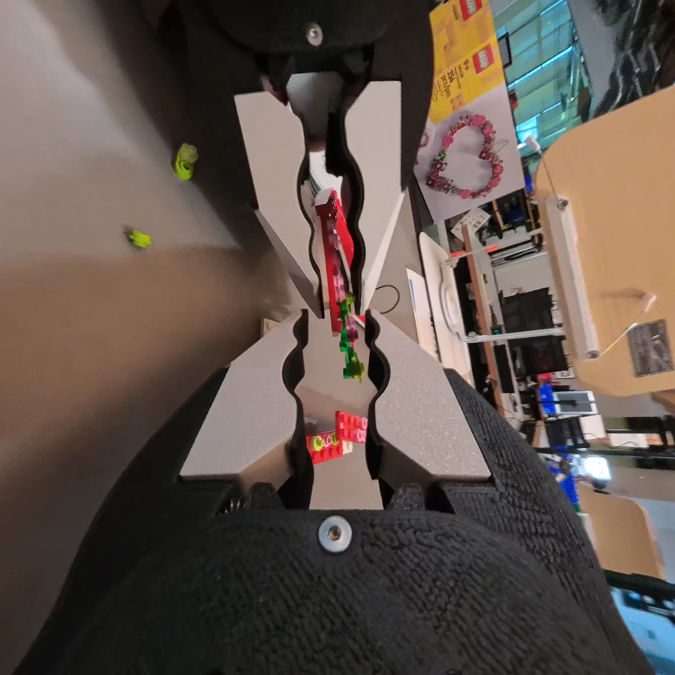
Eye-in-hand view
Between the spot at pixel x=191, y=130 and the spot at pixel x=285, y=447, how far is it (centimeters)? 16.7
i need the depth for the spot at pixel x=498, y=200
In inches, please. 150.3
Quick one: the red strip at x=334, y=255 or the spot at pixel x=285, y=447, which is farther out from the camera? red strip at x=334, y=255
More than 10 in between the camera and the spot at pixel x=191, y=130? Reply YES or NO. NO
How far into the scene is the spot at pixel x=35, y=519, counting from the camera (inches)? 3.2
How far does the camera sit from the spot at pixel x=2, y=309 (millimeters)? 84
